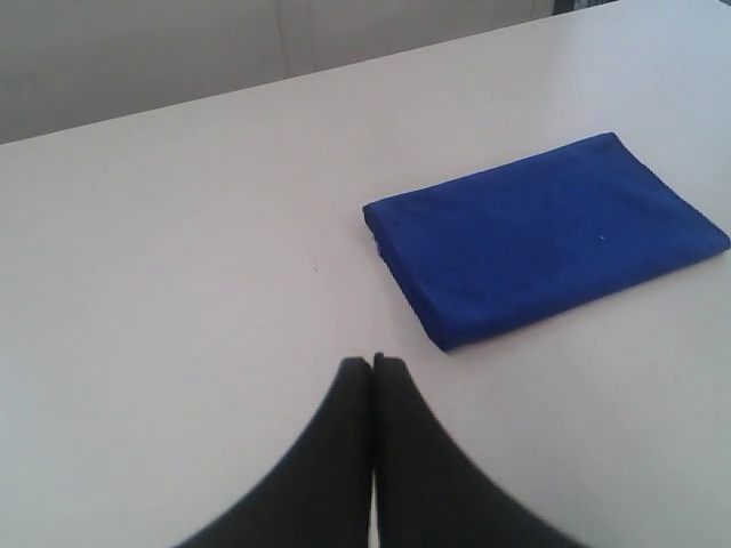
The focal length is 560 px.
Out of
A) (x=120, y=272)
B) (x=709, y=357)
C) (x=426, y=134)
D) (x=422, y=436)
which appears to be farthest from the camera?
(x=426, y=134)

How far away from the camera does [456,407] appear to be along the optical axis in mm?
425

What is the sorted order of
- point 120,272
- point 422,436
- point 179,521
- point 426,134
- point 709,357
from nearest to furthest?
point 422,436
point 179,521
point 709,357
point 120,272
point 426,134

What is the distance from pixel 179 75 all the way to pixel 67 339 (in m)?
0.57

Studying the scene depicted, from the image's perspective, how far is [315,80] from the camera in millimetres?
765

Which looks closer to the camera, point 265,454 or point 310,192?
point 265,454

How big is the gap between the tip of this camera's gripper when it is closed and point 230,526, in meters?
0.06

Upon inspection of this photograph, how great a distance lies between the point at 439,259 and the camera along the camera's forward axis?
511mm

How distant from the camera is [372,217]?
0.55 metres

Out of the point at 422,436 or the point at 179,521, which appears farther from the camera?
the point at 179,521

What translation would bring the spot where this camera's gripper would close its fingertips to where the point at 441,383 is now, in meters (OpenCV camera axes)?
(0.059, 0.073, 0.320)

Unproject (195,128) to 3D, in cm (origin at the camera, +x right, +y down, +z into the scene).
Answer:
(-20.6, -14.8, 69.4)

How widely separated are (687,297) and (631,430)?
15.2 centimetres

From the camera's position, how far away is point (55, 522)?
37.5 cm

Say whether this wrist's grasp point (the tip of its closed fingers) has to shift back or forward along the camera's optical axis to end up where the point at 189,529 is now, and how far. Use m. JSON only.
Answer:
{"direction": "forward", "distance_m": 0.249}

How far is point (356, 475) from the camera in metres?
0.07

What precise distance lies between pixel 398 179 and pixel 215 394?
0.30 meters

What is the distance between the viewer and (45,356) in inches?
18.48

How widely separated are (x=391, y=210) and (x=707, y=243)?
0.29 m

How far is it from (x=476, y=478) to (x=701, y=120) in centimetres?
72.9

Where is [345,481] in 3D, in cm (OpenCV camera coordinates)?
(-0.2, 3.0, 7.3)

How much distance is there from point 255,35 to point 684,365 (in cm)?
78.0

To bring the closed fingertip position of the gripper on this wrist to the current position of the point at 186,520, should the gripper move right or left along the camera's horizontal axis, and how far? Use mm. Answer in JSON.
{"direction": "left", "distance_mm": 118}

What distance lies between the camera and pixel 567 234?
526mm

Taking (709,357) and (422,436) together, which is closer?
(422,436)

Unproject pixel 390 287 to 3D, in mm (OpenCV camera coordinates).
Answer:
(24, 35, 510)

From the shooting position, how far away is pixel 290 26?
93.9cm
